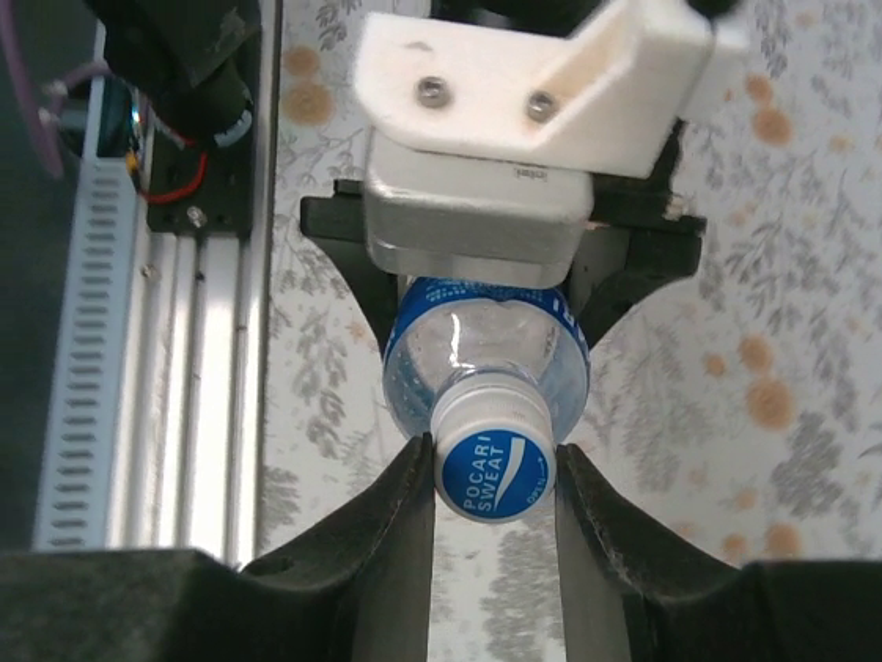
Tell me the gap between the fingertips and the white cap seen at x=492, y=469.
0.3 inches
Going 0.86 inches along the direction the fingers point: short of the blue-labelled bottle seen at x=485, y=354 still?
yes
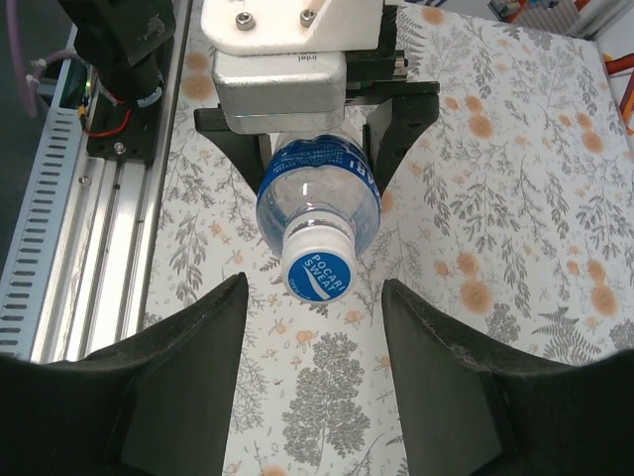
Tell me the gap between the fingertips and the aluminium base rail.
13.8 inches
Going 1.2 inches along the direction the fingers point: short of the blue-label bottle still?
yes
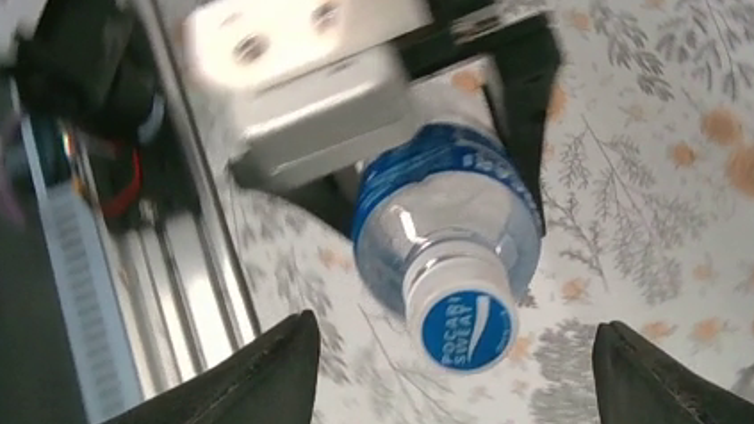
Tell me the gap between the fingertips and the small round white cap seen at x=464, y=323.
1.5 inches
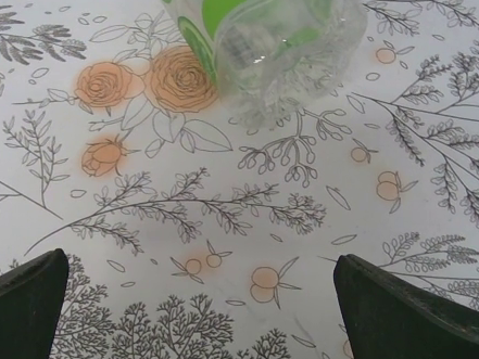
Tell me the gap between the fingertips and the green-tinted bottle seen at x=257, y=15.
3.5 inches
